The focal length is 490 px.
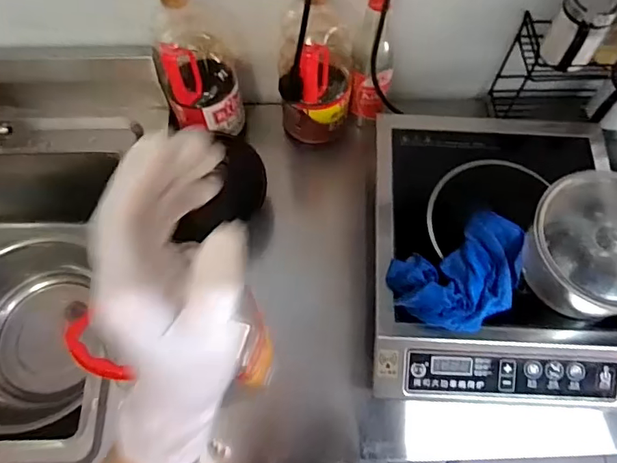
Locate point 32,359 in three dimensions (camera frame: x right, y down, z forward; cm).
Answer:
(-58.7, 27.2, 105.7)

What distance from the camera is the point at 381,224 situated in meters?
0.70

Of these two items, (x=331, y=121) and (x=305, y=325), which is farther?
(x=305, y=325)

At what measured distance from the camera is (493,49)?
2.649 ft

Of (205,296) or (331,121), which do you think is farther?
(331,121)

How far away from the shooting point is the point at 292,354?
96.0 cm

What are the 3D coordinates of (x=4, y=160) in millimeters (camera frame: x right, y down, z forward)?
(-669, -157, 1098)

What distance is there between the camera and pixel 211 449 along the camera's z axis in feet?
2.28

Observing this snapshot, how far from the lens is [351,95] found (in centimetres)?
80.0

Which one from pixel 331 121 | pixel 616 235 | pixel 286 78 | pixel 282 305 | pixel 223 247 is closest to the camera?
pixel 223 247

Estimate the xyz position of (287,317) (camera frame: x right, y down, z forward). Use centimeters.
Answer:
(-4.0, 16.9, 96.0)

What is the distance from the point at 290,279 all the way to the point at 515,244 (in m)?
0.44

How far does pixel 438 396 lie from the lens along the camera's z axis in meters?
0.63

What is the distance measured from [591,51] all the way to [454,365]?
19.87 inches

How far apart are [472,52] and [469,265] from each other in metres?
0.39

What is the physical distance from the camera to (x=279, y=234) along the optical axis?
2.965 feet

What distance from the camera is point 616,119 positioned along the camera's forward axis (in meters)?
0.84

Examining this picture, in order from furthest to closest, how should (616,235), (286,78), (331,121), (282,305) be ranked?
1. (282,305)
2. (331,121)
3. (286,78)
4. (616,235)

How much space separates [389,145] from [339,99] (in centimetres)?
11.0

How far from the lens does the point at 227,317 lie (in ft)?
0.73

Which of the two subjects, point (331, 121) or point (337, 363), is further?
point (337, 363)

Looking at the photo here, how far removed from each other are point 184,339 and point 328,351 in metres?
0.81

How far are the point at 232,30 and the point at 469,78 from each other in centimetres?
41.0
